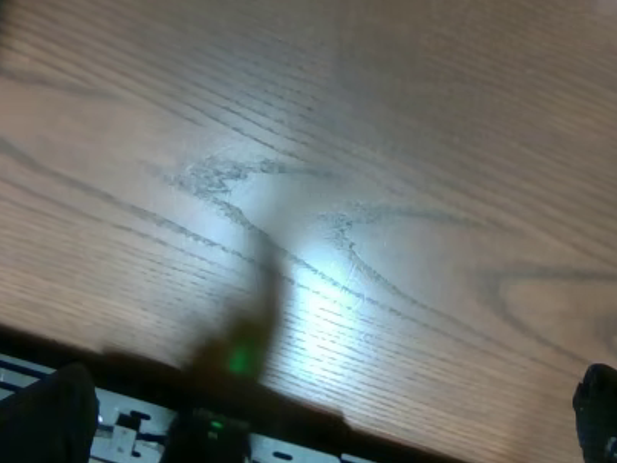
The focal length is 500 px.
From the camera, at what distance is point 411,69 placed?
0.29 metres

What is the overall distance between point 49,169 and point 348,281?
0.703ft

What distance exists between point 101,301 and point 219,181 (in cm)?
13.5

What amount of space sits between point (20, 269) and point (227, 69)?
21.5 cm

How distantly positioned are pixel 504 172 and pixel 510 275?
75mm

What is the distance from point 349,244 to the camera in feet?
1.11

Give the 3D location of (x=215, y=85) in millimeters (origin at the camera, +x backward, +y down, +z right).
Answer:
(-304, -89, -57)

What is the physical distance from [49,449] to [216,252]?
0.870 feet

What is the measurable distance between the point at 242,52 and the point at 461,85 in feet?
0.43

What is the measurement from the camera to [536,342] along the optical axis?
359 millimetres

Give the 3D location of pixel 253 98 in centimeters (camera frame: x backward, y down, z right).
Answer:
(-30.5, -8.1, -3.3)

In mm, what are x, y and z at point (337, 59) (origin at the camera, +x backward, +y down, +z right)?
(-291, -102, 17)

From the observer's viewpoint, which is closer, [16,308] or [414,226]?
[414,226]

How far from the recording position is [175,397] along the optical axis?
0.40 metres

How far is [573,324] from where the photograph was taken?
350mm

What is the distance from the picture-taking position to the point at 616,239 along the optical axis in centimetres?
32.2

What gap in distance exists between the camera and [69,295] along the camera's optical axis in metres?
0.38

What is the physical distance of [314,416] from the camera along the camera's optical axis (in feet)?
1.33

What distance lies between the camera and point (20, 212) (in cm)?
35.1

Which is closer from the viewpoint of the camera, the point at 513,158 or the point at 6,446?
the point at 6,446

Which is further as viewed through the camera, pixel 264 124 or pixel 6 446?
pixel 264 124

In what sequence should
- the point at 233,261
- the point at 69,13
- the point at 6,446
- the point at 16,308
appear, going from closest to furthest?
1. the point at 6,446
2. the point at 69,13
3. the point at 233,261
4. the point at 16,308

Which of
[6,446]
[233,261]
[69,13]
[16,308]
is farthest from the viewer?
[16,308]
